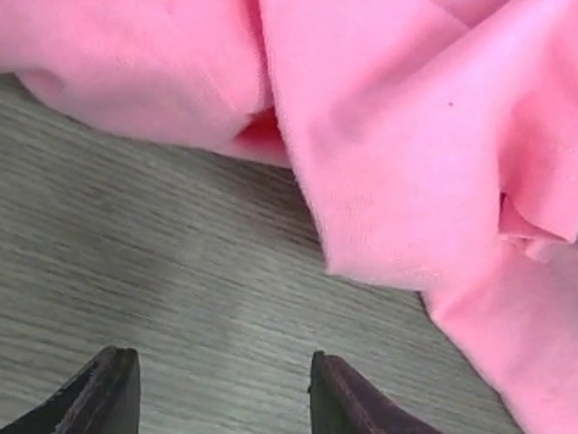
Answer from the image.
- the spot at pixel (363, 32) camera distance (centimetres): 16.2
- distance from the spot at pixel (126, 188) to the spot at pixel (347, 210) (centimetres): 5.9
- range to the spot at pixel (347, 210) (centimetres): 16.1
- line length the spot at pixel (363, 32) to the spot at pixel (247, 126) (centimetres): 3.4
